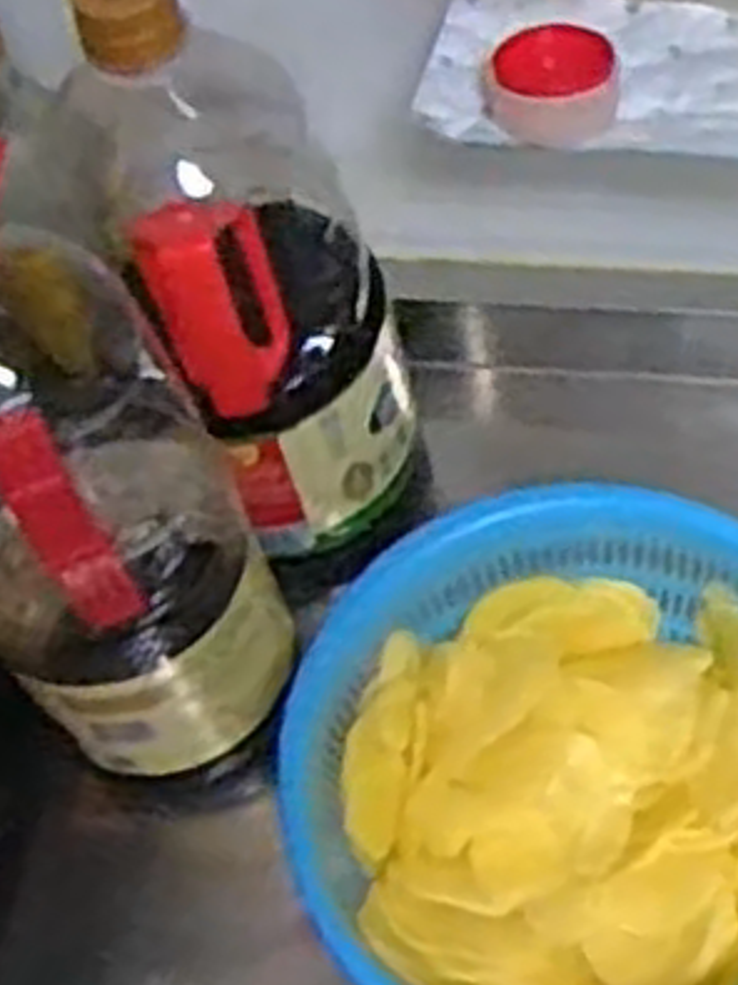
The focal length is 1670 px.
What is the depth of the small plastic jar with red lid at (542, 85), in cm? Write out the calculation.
Endpoints: (482, 85), (619, 85)
Physical size ≈ 4.6 cm
Size in pixels = 619 − 482 = 137 px
Distance from the camera = focal length × physical size ÷ size in pixels = 1670 × 4.6 ÷ 137 = 56.1 cm
